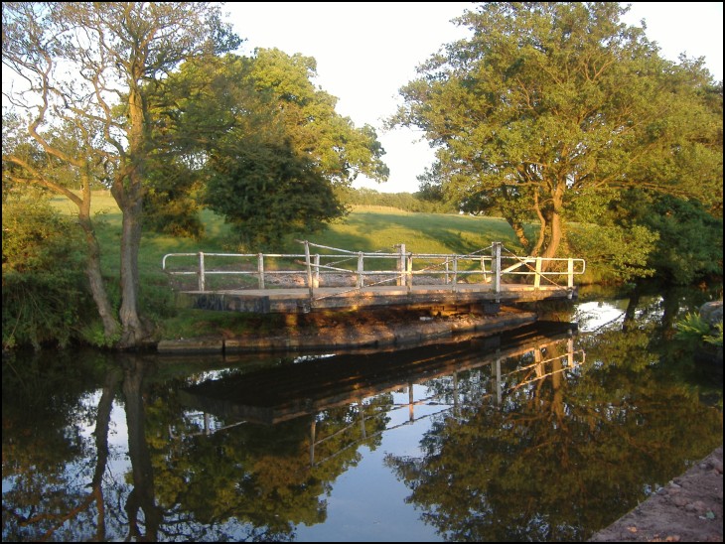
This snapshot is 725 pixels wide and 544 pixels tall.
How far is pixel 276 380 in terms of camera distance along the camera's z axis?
45.2ft

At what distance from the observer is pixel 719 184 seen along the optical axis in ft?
84.6

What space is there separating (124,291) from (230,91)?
6.29 metres

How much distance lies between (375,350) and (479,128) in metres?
12.1

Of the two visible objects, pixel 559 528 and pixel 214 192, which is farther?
pixel 214 192

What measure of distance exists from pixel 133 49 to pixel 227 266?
484 inches

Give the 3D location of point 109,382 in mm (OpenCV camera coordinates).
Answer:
(-5726, 2509, 13695)

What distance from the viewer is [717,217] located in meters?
33.1

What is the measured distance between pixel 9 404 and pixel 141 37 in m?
9.54

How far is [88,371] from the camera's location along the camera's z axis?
581 inches

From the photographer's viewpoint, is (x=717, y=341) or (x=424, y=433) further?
(x=717, y=341)

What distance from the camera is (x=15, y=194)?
16.2 meters

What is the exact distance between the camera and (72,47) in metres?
15.5

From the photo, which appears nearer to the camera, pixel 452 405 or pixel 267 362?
pixel 452 405

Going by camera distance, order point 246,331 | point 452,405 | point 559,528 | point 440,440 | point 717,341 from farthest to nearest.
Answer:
1. point 246,331
2. point 717,341
3. point 452,405
4. point 440,440
5. point 559,528

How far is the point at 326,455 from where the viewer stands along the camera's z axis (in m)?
9.31

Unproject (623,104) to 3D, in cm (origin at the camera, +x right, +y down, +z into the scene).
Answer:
(1052, -676, 2441)

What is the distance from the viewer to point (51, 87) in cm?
1548

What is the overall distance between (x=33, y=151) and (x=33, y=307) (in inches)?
166

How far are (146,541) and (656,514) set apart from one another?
550cm

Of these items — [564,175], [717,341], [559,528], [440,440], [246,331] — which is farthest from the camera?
[564,175]

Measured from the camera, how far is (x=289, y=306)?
15.0 meters

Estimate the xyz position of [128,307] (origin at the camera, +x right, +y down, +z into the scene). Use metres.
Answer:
(-6.52, 0.98, 16.86)
